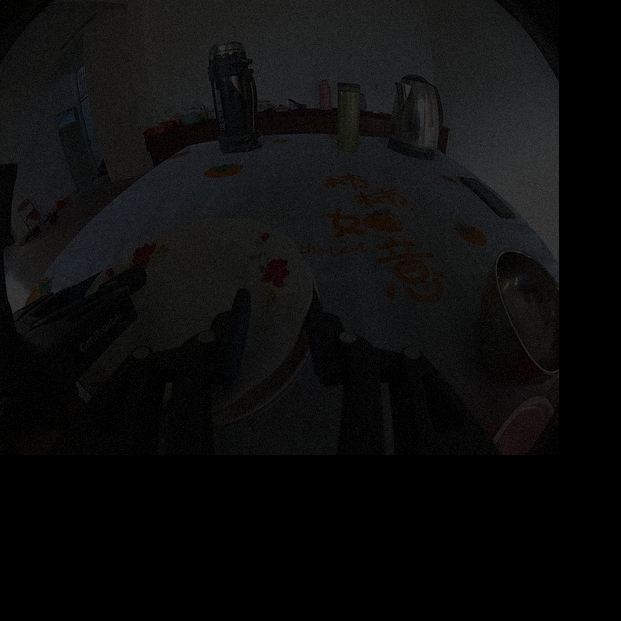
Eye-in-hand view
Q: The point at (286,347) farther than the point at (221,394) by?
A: Approximately 2.0cm.
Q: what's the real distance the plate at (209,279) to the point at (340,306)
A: Approximately 10.9cm.
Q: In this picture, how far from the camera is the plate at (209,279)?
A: Approximately 16.8cm.
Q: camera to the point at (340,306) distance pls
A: Approximately 16.3cm.
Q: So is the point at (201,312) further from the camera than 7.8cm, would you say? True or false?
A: True.
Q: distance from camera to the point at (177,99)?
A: Approximately 231.4cm.
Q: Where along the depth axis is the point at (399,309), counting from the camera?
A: Approximately 15.3cm.
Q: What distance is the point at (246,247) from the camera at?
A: Approximately 16.8cm.
